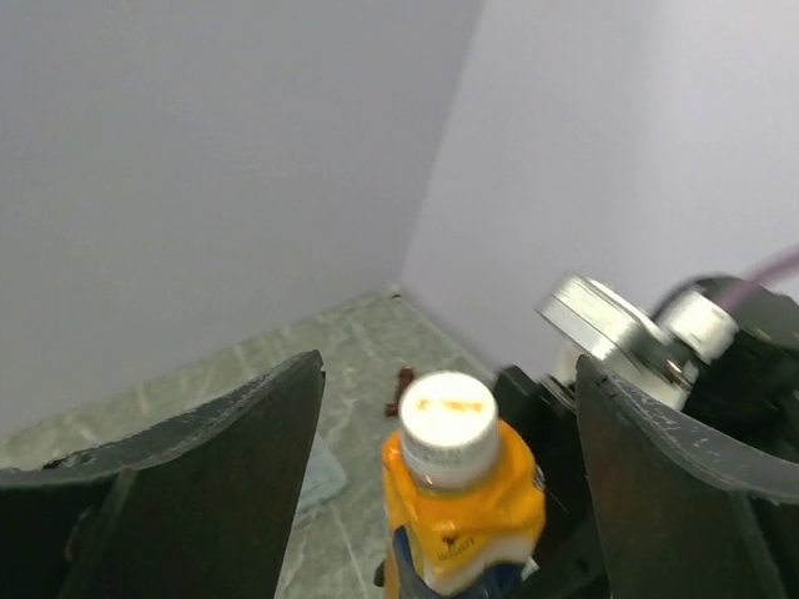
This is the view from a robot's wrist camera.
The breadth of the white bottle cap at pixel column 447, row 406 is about 3 cm.
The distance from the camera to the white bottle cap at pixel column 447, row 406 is 16 cm.
